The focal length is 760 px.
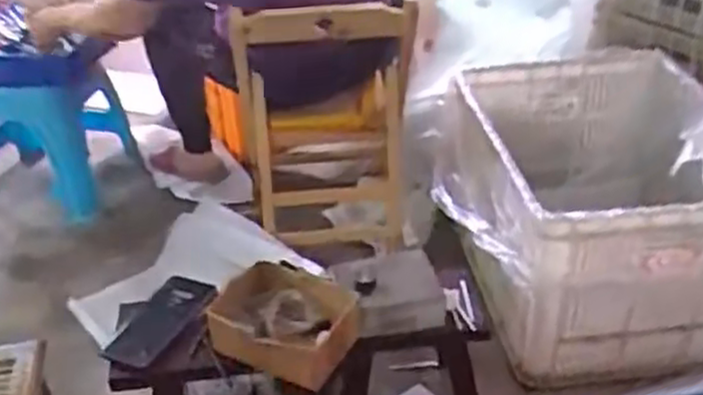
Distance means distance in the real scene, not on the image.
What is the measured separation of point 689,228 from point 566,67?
1.916 ft

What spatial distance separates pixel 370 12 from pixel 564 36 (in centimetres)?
93.1

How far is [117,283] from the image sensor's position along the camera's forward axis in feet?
4.942

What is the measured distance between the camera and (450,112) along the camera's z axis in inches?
65.47

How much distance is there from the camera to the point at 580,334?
122.0 cm

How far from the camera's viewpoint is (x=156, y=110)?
205.8 cm

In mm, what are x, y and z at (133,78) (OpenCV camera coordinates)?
(-591, -323, 2059)

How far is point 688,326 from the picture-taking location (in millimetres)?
1223

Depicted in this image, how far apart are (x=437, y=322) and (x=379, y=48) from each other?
0.760 metres

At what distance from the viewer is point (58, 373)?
133.2 cm

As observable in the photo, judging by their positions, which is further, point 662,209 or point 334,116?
point 334,116

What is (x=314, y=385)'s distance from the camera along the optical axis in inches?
36.90

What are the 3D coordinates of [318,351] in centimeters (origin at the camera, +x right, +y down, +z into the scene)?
(-4.0, 18.5, 91.2)

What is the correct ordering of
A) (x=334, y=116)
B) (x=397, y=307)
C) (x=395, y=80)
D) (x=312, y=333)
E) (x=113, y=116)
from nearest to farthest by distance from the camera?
(x=312, y=333), (x=397, y=307), (x=334, y=116), (x=395, y=80), (x=113, y=116)

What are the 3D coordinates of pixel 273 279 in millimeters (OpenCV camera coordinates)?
(-103, 108, 1001)

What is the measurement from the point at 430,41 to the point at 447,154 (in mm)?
780

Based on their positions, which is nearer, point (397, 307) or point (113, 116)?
point (397, 307)

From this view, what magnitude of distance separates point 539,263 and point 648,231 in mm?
167

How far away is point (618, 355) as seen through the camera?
1.254m

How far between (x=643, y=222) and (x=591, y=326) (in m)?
0.201

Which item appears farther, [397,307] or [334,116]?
[334,116]

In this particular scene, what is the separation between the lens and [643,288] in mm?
1186

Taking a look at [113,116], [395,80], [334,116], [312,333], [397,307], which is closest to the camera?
[312,333]
